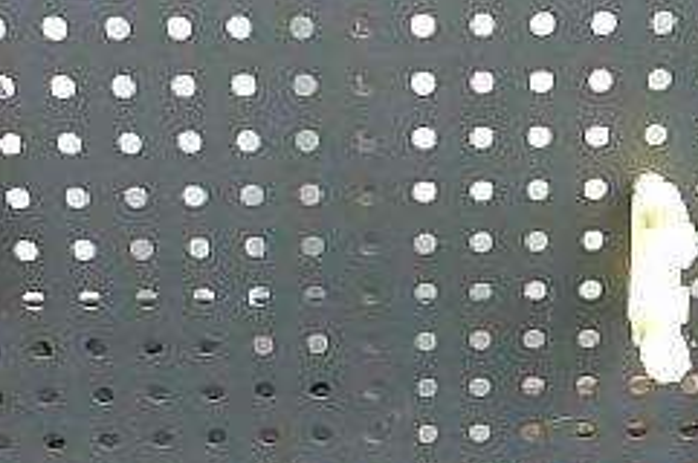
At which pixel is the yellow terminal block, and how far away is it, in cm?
(658, 299), 36.7 cm
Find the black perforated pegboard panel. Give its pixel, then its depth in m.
(201, 290), 0.404 m
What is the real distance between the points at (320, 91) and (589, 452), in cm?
13.7
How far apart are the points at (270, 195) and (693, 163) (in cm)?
11.6
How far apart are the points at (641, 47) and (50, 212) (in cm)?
16.6
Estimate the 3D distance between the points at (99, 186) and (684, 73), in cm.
16.1
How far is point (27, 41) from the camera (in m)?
0.37
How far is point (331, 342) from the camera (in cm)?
41.5
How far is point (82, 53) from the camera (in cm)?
37.1
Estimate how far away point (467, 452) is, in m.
0.43
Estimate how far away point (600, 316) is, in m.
0.41
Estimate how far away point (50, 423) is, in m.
0.42
